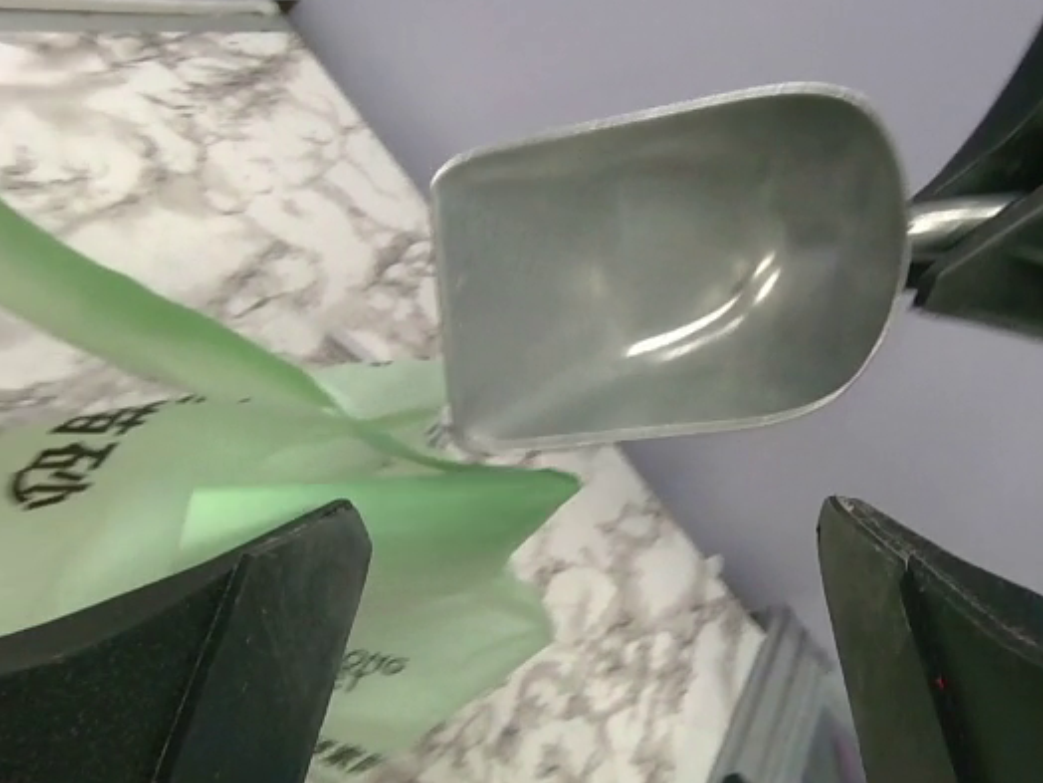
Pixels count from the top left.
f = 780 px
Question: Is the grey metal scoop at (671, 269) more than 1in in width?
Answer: Yes

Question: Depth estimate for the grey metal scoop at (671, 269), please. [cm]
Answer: 19.6cm

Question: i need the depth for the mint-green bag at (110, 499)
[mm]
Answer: 222mm

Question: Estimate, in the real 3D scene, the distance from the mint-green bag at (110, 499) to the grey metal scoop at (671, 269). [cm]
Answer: 17.3cm

